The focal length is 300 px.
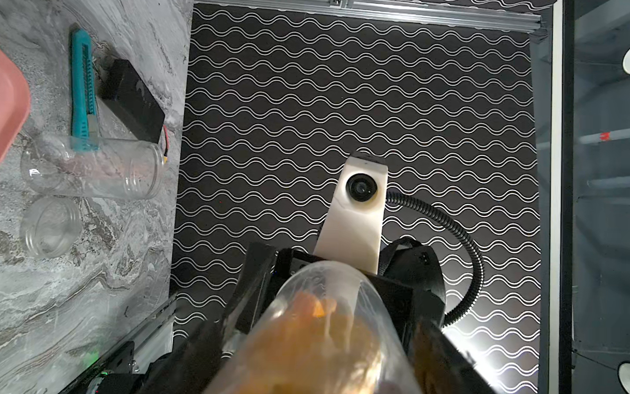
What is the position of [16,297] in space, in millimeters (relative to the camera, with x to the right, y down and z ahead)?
(-316, 98, 327)

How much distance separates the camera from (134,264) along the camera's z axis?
0.560 meters

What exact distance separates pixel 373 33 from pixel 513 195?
21.82 inches

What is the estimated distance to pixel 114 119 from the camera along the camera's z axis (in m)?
0.450

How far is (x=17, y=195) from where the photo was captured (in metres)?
0.310

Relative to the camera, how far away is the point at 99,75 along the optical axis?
405 mm

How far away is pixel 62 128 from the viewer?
35.6cm

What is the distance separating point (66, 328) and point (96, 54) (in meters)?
0.345

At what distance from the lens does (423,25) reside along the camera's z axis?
0.793 m

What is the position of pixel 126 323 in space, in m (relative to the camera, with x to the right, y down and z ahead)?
(-0.336, 0.207, 0.554)

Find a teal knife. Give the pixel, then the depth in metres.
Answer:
[84,92], 0.370 metres

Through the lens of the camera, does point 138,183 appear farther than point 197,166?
No

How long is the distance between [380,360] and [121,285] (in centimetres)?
57.3

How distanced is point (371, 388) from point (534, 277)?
908 millimetres

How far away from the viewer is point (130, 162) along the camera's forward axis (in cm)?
32.3

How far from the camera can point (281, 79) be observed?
2.521 feet

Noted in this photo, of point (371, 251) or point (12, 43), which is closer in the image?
point (371, 251)

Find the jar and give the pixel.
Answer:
(314, 359)

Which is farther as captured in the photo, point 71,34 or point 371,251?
point 71,34
